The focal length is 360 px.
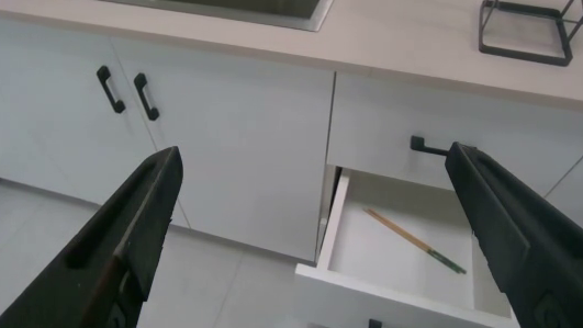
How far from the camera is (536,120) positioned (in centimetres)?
49.9

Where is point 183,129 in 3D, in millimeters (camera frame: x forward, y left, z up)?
(717, 213, 66)

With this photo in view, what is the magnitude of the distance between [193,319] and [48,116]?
2.061 ft

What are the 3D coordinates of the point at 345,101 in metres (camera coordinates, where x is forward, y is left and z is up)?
(0.565, -0.081, 0.096)

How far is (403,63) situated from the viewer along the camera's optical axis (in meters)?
0.50

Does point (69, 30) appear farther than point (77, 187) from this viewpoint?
No

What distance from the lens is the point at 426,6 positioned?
0.62m

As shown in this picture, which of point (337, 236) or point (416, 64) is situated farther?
point (337, 236)

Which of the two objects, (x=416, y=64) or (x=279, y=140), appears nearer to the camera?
(x=416, y=64)

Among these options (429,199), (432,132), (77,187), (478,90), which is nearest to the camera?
(478,90)

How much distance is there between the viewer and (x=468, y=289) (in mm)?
710

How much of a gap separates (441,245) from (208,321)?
0.65 m

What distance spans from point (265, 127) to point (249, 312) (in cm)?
59.9

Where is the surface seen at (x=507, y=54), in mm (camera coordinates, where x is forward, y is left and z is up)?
(512, -299, 152)

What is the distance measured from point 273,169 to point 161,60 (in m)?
0.29

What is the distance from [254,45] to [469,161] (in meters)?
0.45

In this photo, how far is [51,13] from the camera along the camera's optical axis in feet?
1.91

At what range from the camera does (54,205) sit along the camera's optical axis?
1205mm

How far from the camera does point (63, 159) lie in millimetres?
929

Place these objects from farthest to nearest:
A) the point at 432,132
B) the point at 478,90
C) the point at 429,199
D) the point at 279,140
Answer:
the point at 429,199, the point at 279,140, the point at 432,132, the point at 478,90

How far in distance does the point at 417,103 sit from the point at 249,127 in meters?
0.29

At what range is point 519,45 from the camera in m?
0.54

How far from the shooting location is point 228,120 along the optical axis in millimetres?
662
